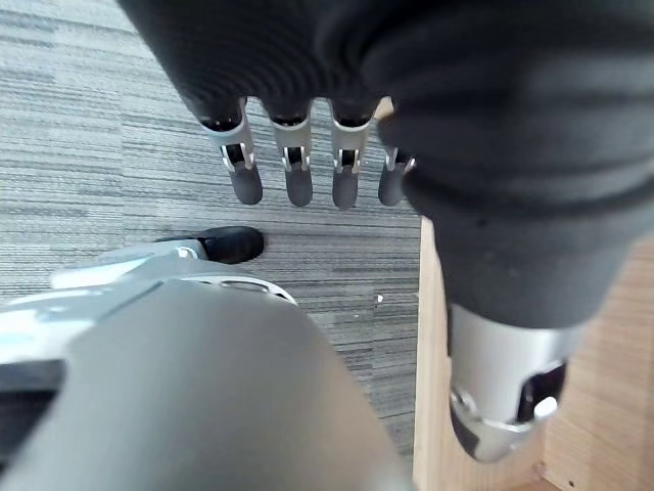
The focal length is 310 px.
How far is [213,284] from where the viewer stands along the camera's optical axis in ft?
0.446

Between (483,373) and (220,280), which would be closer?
(483,373)

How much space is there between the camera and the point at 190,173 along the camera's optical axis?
1.827 feet

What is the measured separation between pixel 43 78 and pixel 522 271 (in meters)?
0.702

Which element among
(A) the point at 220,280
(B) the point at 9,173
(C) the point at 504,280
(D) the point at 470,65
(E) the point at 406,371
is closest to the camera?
(D) the point at 470,65

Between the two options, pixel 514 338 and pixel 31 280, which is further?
pixel 31 280

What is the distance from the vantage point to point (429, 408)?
0.712 m

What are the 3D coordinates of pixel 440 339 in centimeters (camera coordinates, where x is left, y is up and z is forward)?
(-23.7, -19.1, 70.1)

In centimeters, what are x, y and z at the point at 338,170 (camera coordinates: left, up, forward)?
(-0.1, 4.3, 15.8)

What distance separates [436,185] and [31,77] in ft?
2.261

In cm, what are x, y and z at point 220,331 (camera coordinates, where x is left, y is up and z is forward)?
(3.7, -2.5, 10.0)

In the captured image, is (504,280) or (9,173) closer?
(504,280)

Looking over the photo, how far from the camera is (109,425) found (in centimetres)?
6.6

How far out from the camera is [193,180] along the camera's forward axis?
1.834 feet

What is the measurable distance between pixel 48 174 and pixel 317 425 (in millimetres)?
632

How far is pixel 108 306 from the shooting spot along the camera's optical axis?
10.7cm

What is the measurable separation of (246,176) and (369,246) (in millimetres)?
557

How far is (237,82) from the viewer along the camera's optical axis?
0.067 m

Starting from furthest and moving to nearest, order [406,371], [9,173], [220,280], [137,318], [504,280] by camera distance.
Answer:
[406,371], [9,173], [220,280], [137,318], [504,280]

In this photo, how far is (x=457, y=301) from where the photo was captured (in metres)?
0.070

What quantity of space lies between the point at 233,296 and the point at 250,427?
0.065 m

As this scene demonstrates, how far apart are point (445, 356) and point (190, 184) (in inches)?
24.93

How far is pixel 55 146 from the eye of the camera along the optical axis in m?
0.489
